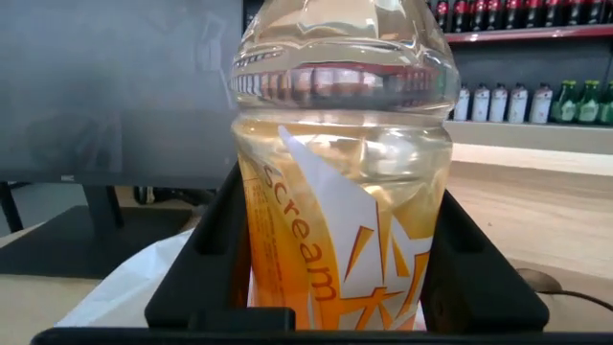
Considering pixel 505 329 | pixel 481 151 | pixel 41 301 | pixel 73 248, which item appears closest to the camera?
pixel 505 329

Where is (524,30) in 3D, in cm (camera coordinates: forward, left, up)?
(119.2, -84.2, 55.1)

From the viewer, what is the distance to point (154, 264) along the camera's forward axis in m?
0.159

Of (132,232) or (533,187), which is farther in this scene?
(132,232)

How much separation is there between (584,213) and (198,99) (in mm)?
472

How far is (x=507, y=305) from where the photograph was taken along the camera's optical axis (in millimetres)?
66

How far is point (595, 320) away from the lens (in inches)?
12.25

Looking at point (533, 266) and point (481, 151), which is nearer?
point (481, 151)

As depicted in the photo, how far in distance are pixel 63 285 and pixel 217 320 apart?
450mm

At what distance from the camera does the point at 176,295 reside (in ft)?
0.221

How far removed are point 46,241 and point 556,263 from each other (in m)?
0.708

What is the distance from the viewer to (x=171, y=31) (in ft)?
1.240

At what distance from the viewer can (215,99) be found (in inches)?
14.83

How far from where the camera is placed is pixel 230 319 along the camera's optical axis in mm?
61

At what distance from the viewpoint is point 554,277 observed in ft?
1.227

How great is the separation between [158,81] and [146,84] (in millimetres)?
18

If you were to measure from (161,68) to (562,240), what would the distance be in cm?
53.3

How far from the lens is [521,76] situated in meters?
1.476

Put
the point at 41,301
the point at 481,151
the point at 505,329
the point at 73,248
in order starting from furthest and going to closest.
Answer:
1. the point at 73,248
2. the point at 41,301
3. the point at 481,151
4. the point at 505,329

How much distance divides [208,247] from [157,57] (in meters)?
0.377

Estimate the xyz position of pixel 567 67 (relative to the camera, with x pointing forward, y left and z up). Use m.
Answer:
(1.416, -1.195, 0.484)

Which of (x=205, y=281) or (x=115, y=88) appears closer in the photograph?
(x=205, y=281)

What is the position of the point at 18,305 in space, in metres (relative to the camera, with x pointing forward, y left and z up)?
(0.360, 0.331, -0.152)
